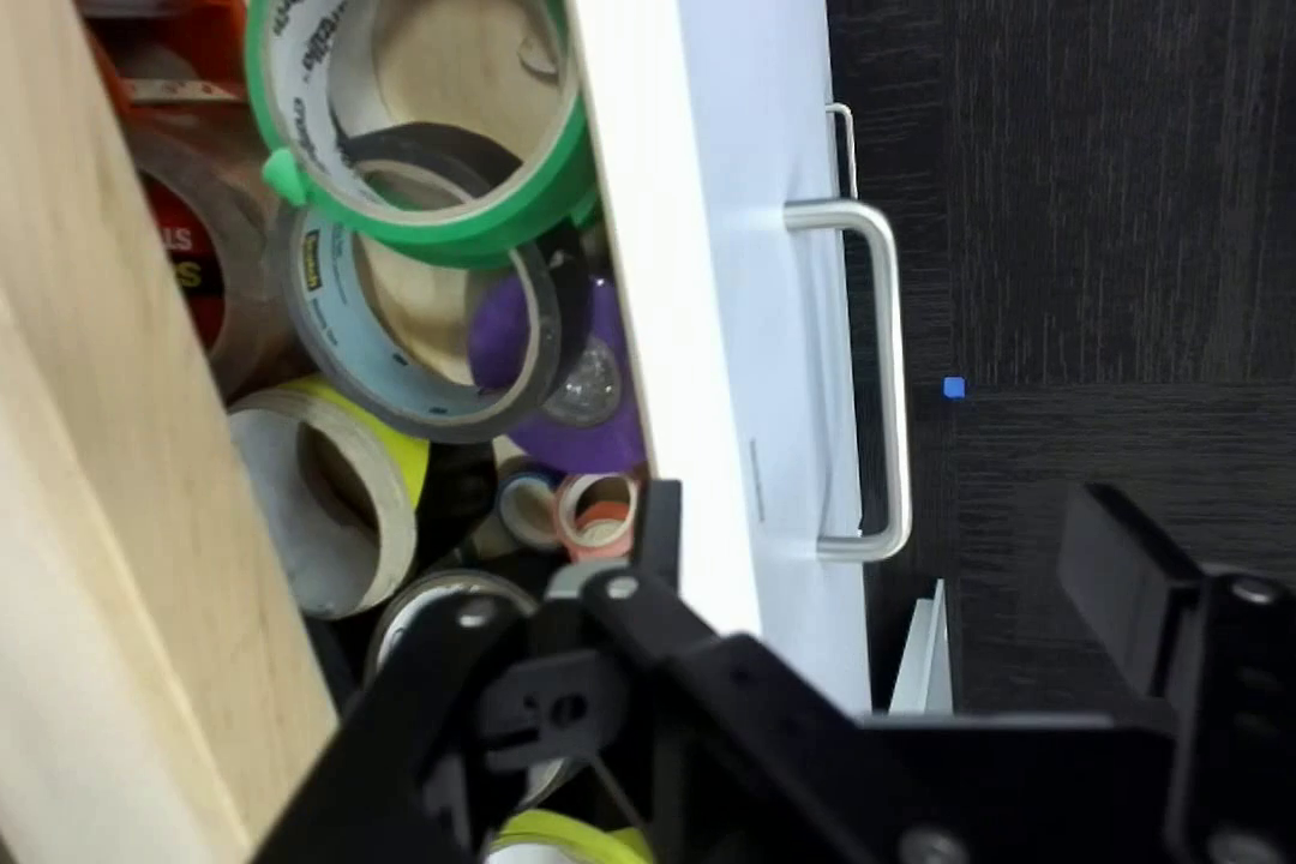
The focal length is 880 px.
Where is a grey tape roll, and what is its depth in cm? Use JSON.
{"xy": [190, 157], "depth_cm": 27.9}
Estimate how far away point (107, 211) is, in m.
0.178
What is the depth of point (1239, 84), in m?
0.839
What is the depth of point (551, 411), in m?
0.289
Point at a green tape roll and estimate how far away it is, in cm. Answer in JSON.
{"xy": [462, 235], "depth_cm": 21.8}
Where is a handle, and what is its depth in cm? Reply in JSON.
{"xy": [840, 214], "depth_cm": 22.8}
